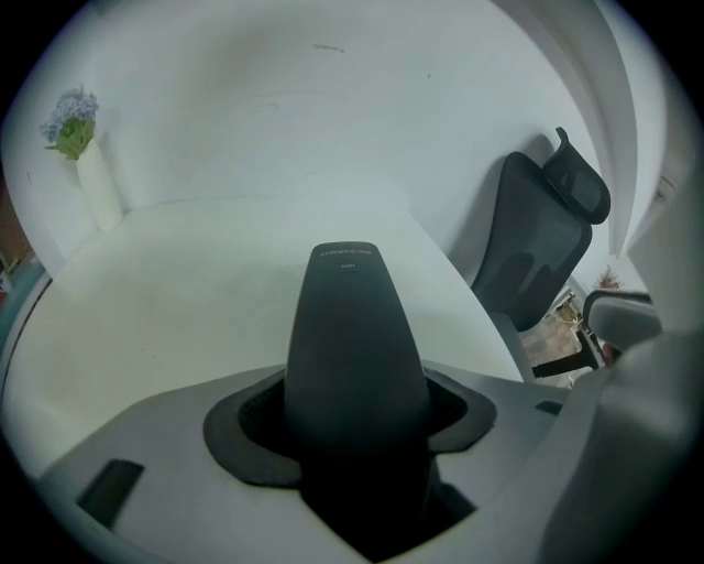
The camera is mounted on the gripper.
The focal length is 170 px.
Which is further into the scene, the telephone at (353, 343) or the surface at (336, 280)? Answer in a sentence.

Between the telephone at (353, 343) and the surface at (336, 280), the object deeper in the scene is the surface at (336, 280).

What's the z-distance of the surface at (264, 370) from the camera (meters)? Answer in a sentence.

The estimated depth of the surface at (264, 370) from the camera is 0.079m.

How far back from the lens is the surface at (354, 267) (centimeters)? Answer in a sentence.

The depth of the surface at (354, 267) is 10.8cm.

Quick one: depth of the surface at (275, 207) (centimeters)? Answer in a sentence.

In this image, the depth of the surface at (275, 207) is roughly 27.0cm.

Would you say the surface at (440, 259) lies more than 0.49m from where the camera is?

no

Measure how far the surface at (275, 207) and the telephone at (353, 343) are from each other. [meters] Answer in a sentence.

A string stretched from the surface at (275, 207) to the telephone at (353, 343) would measure 0.289m.

